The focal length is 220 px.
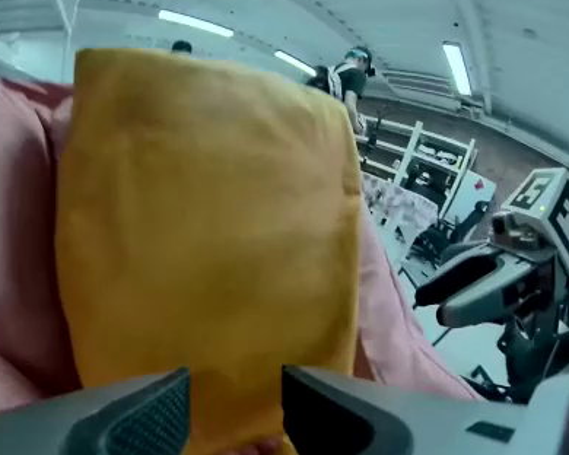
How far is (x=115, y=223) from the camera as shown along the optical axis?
11.0 centimetres

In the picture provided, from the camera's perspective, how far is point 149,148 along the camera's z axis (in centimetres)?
13.2

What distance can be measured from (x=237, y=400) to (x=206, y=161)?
7.56 inches

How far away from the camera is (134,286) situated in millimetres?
115

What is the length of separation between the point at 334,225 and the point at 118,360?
22.3 cm

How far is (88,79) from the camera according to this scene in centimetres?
11.0

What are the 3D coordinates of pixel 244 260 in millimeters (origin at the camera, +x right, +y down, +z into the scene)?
(-28, 23, 155)

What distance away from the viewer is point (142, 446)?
0.05 meters

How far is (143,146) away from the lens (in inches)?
5.12

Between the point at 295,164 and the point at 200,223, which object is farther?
the point at 295,164

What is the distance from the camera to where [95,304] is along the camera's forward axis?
0.11 m

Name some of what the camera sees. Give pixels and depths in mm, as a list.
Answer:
- orange cushion [209,236]: 144 mm

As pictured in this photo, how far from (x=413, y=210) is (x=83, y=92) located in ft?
6.70

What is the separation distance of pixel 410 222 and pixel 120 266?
80.55 inches

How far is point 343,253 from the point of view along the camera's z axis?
227 millimetres

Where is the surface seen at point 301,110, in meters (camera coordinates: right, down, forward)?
(0.020, -0.119, 0.218)

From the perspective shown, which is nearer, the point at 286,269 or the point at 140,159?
the point at 140,159

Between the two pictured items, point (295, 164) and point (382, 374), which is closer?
point (295, 164)
